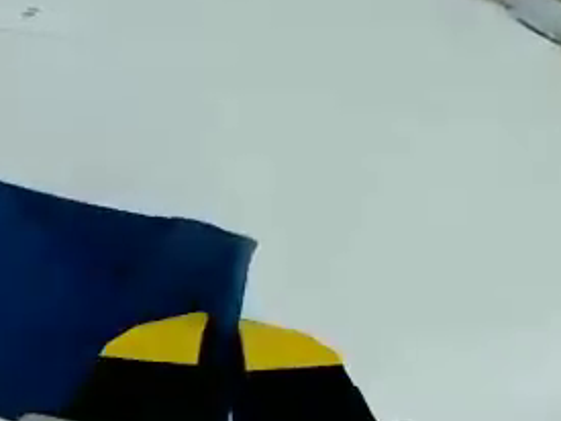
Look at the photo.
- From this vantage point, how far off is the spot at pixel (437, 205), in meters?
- The camera is 0.282 meters from the spot at pixel (437, 205).
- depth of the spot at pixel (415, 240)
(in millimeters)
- Looks like 257 millimeters.
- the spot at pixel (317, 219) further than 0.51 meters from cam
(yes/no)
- no
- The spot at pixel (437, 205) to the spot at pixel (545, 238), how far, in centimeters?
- Looks like 10.4 centimeters.
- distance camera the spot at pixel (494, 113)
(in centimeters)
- About 39.7 centimeters from the camera.
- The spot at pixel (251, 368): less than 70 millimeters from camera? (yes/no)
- no
